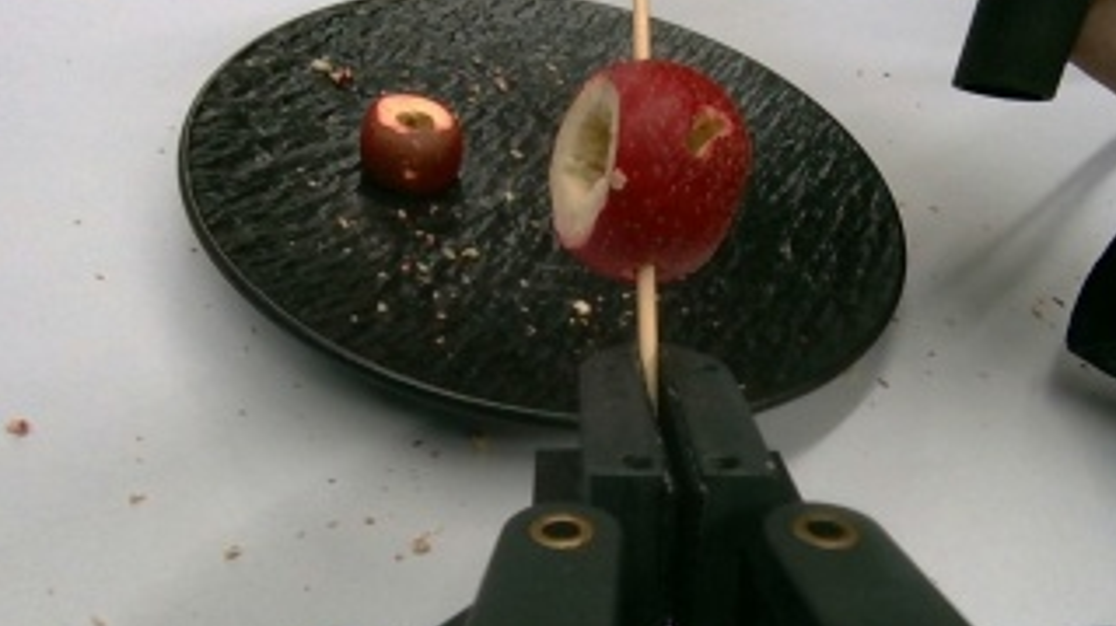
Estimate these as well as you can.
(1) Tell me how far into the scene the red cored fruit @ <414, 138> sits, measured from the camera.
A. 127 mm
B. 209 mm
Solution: B.
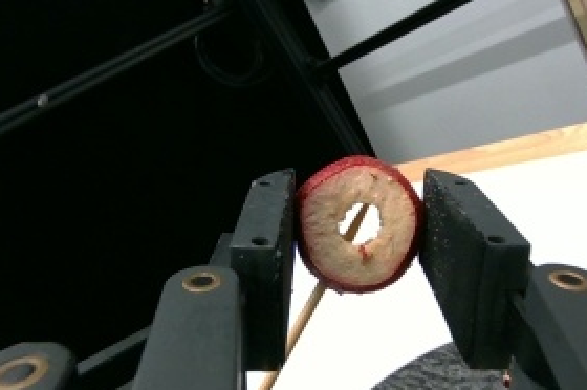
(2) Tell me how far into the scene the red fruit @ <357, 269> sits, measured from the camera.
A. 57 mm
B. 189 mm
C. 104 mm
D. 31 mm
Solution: C.
